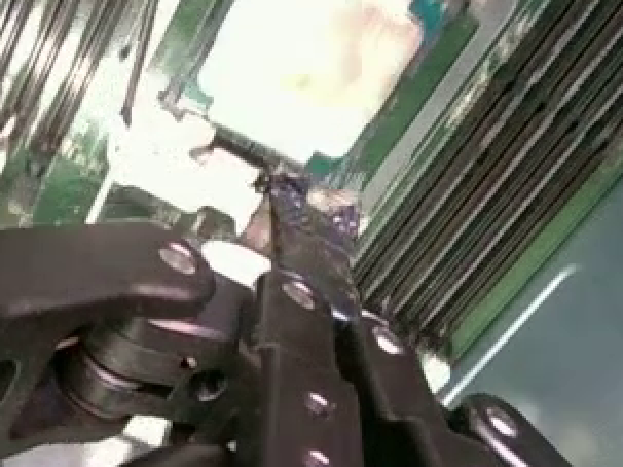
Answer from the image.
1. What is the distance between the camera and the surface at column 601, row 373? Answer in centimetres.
20.1 cm.
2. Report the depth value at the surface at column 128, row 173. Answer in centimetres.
21.8 cm.
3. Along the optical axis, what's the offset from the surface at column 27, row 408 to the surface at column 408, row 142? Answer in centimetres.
11.9 cm.
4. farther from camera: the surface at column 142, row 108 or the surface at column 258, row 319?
The surface at column 142, row 108.
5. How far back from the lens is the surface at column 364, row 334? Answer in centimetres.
12.7 cm.
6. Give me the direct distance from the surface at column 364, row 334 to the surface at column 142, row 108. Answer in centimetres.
10.6 cm.
